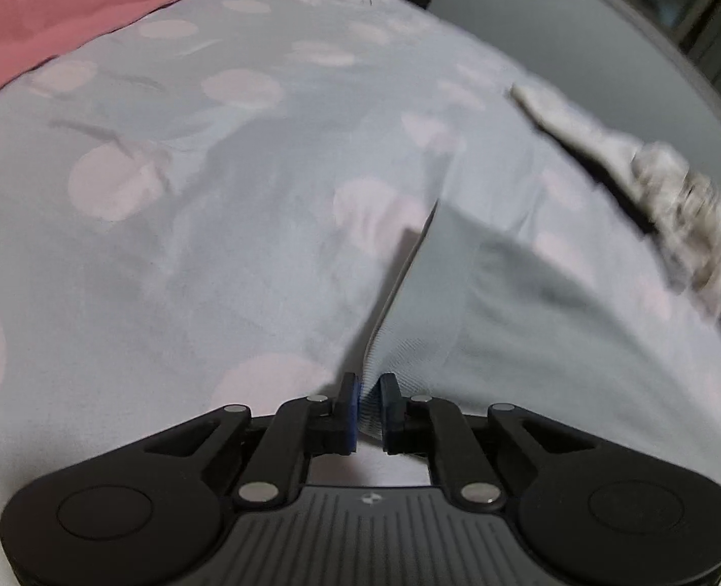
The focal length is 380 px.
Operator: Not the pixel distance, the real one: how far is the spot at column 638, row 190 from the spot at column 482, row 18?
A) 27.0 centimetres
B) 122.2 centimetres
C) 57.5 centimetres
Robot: B)
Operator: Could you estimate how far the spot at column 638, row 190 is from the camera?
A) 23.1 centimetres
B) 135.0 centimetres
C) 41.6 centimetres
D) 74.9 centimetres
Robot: C)
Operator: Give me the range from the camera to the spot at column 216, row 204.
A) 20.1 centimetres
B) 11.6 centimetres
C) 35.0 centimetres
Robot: A)
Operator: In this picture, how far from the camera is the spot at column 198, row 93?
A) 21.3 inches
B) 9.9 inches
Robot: B)
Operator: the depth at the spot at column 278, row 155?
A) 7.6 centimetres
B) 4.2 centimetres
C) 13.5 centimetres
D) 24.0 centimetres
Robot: D)
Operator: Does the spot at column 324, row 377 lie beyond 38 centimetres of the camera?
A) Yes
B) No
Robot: B)
